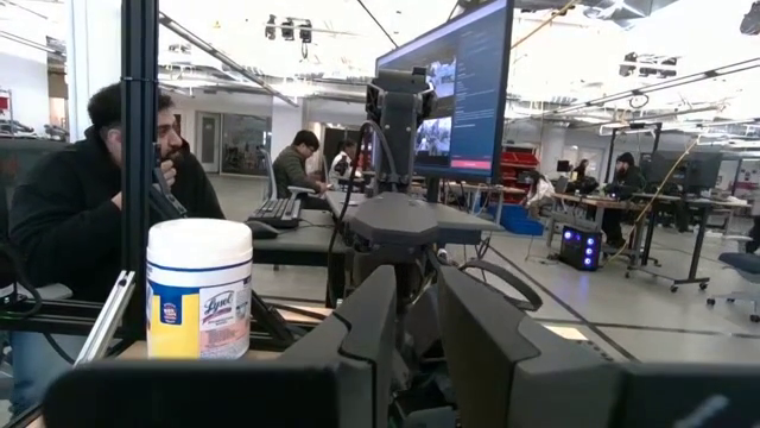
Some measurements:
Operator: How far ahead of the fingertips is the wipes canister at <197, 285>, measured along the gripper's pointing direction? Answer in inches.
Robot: 9.4 in
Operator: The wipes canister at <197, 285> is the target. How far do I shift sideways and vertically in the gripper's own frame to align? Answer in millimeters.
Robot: left by 194 mm and down by 146 mm
